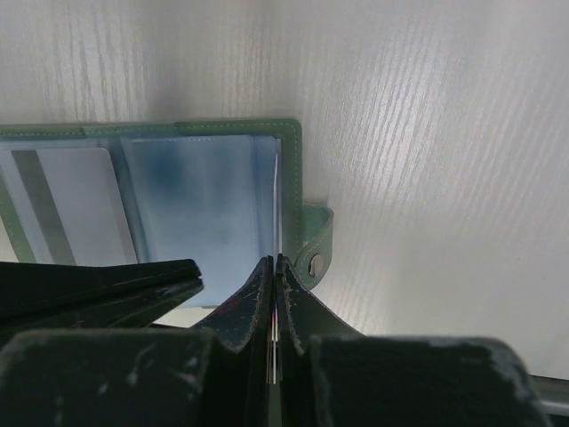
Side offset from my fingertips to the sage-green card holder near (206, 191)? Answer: left: 1.3 inches
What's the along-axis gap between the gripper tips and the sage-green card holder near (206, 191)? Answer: approximately 1.3 inches
